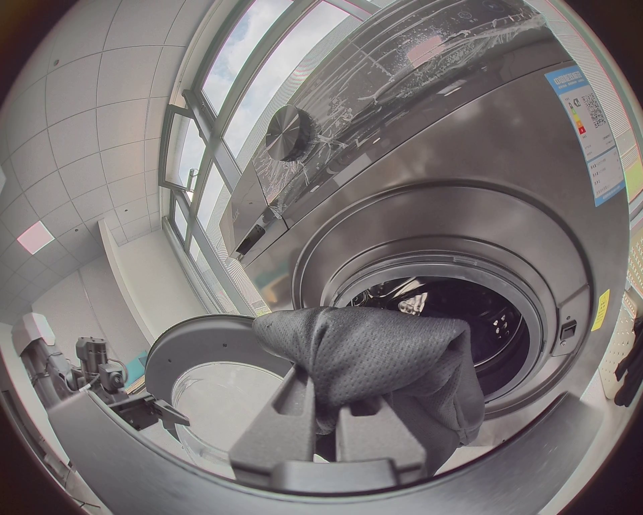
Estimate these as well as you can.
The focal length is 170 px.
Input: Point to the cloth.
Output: x=375, y=355
